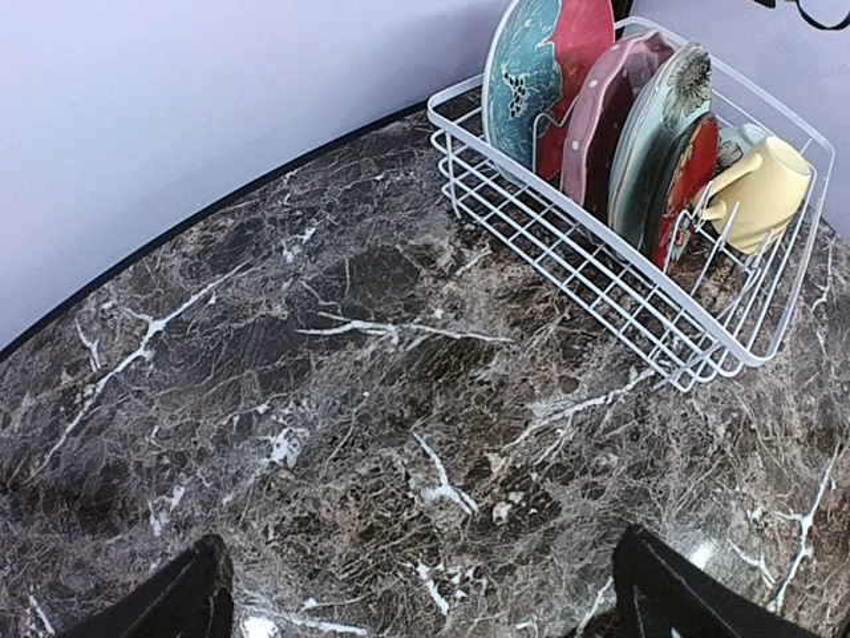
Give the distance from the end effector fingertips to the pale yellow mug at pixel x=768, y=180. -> 0.420 m away.
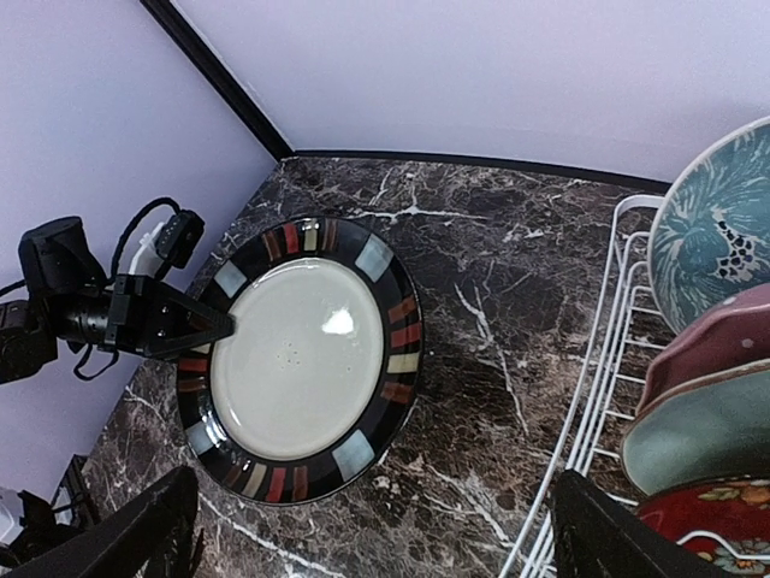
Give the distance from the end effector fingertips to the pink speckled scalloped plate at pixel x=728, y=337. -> 0.167 m away.
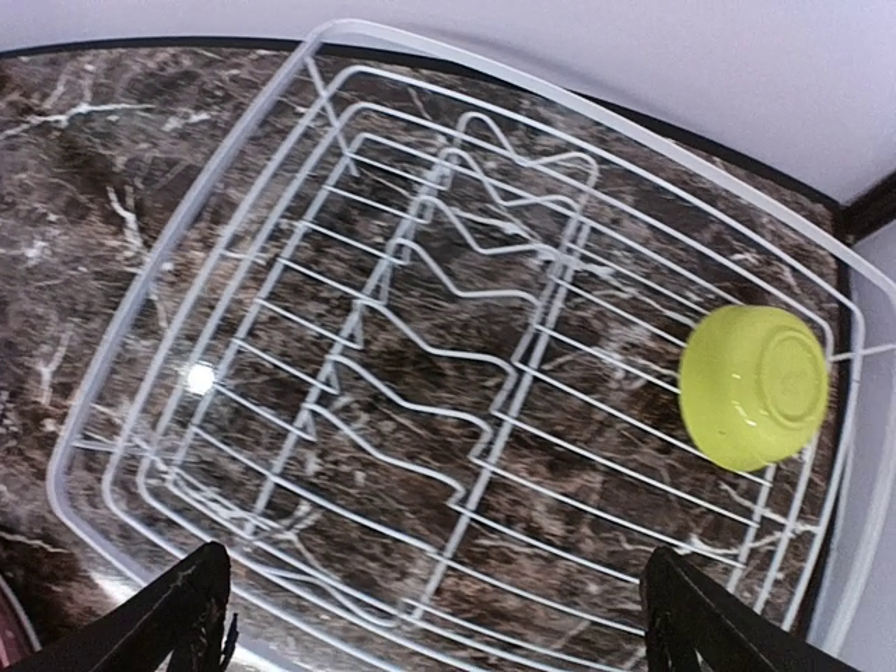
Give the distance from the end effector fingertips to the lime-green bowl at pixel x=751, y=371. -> 0.228 m away.
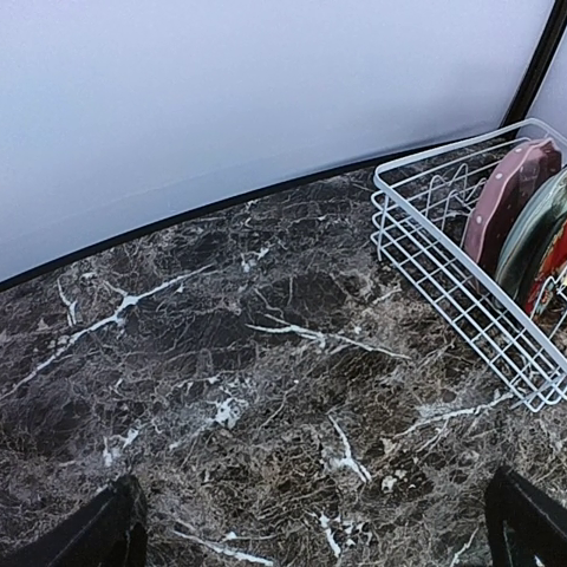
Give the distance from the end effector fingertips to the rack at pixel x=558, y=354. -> 0.284 m away.
